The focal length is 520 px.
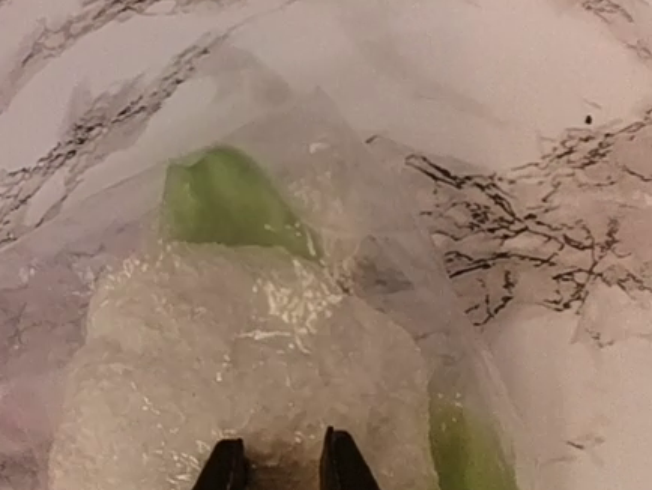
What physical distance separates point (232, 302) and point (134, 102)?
0.352 ft

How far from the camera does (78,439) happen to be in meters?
0.114

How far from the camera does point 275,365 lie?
0.122 m

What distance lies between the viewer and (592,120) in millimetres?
167

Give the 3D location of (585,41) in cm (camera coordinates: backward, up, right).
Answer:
(-17.1, 7.4, 10.1)

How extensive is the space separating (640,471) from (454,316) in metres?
0.093

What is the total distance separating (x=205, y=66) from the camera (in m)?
0.186

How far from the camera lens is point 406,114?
0.175 m

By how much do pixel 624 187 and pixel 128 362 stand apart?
0.550 feet

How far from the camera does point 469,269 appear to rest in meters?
0.167

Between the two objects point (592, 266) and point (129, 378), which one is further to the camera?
point (592, 266)

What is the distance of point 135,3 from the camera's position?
19.5cm

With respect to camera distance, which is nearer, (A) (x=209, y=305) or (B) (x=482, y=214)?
(A) (x=209, y=305)

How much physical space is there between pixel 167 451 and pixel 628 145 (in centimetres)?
17.7

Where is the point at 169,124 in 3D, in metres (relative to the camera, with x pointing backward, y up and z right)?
(-0.185, 0.045, -0.059)

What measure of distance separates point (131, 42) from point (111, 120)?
0.035 m

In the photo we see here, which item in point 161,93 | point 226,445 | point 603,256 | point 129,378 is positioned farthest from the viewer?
point 161,93

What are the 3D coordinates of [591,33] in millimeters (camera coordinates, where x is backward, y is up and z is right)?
(-171, 78, 104)

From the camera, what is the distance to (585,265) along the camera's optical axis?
162 millimetres

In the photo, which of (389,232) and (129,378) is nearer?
(129,378)

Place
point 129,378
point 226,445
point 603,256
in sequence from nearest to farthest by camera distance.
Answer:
point 226,445 < point 129,378 < point 603,256

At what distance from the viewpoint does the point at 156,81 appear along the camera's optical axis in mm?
188
